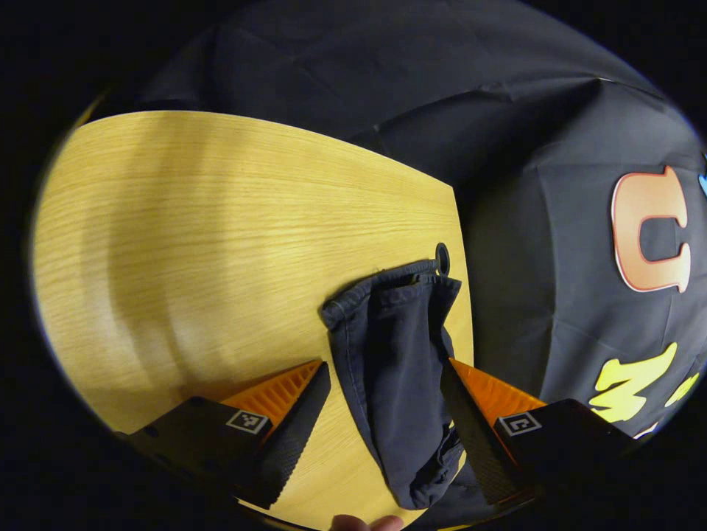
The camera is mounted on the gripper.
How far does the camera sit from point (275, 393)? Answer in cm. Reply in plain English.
Relative to the camera, point (275, 393) sits at a depth of 9.7cm.

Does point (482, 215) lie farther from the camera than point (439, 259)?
yes

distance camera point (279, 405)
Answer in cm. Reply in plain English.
From the lens, point (279, 405) is about 8.7cm away.

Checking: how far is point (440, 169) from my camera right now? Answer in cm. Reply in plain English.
The distance between the lens and point (440, 169) is 45.3cm.

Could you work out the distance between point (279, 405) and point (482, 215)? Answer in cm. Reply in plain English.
The actual distance between point (279, 405) and point (482, 215) is close to 47.3cm.

